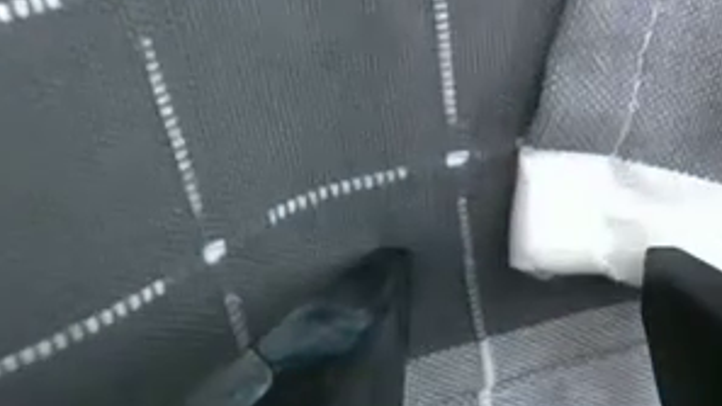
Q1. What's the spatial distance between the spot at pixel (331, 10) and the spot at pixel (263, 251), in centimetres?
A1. distance from the spot at pixel (331, 10) to the spot at pixel (263, 251) is roughly 3.1 cm

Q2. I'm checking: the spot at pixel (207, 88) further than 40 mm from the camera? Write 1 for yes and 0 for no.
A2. 1

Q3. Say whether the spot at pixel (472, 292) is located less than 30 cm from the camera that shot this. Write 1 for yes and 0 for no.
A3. 1

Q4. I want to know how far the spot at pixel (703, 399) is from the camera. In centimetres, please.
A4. From where the picture was taken, the spot at pixel (703, 399) is about 8.4 cm away.

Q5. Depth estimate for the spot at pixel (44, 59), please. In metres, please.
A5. The range from the camera to the spot at pixel (44, 59) is 0.085 m.

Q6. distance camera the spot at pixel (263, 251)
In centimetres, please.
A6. The estimated depth of the spot at pixel (263, 251) from the camera is 10.1 cm.

